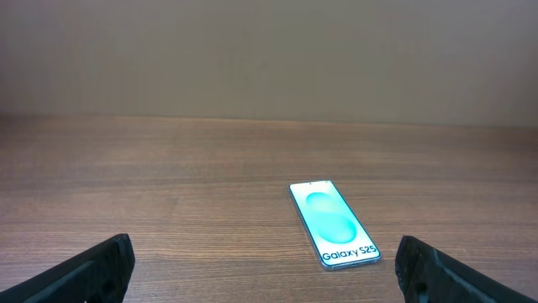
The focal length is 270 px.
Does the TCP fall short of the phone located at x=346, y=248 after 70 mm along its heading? yep
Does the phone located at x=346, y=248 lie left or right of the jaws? right
